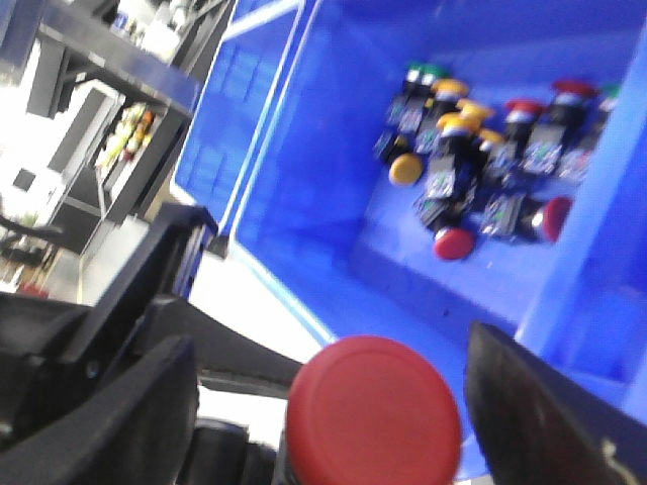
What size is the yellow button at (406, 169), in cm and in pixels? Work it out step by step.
Actual span ≈ 3.7 cm
Endpoints: (389, 169), (422, 169)
Apparent span = 422 - 389 = 33 px
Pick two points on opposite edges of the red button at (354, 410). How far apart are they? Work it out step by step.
Actual span ≈ 3.6 cm
Endpoints: (287, 410), (457, 410)
Apparent span = 457 - 287 = 170 px
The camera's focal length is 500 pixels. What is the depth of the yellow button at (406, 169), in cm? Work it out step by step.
Depth = focal length · actual span / apparent span = 500 · 3.7 / 33 = 56.1 cm
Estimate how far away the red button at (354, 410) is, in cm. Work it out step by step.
Depth = focal length · actual span / apparent span = 500 · 3.6 / 170 = 10.6 cm
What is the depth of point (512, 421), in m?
0.093
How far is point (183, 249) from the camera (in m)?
0.195
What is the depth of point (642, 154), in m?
0.206
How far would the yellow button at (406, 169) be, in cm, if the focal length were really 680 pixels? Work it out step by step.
Depth = focal length · actual span / apparent span = 680 · 3.7 / 33 = 76.2 cm
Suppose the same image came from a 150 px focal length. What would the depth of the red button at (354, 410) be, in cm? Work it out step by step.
Depth = focal length · actual span / apparent span = 150 · 3.6 / 170 = 3.2 cm
